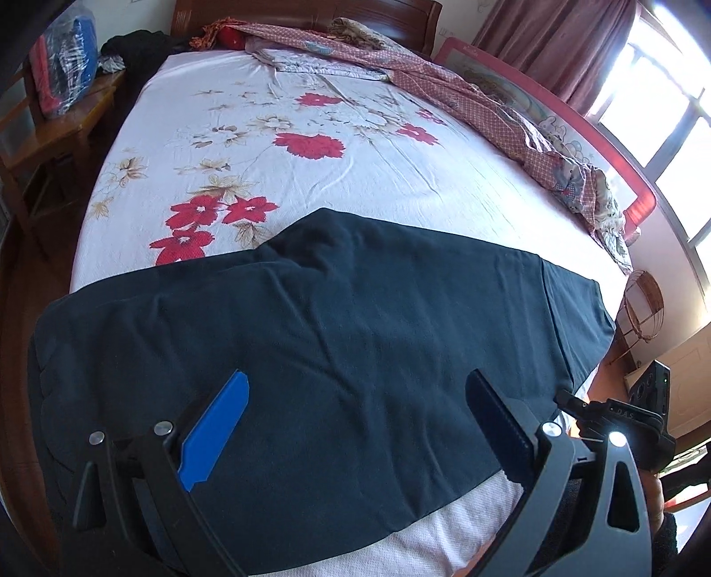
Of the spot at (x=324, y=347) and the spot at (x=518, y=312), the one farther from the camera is the spot at (x=518, y=312).
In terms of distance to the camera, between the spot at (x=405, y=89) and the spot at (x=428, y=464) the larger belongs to the spot at (x=405, y=89).
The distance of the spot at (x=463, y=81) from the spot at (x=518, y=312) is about 41.3 in.
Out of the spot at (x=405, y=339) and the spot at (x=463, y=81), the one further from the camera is the spot at (x=463, y=81).
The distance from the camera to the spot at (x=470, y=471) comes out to 6.7 in.
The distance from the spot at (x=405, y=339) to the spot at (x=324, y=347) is 2.5 in.
